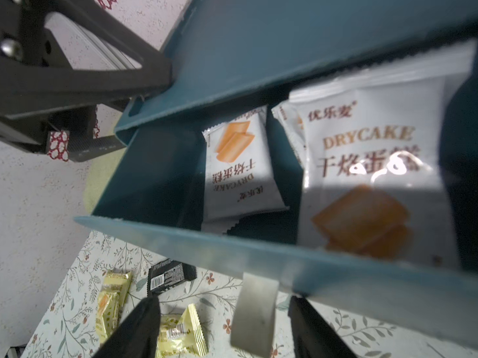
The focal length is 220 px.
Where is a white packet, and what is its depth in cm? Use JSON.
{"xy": [242, 192], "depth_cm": 12.9}
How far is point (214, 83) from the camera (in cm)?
10.3
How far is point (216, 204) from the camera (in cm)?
13.7
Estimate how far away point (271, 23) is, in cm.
10.5
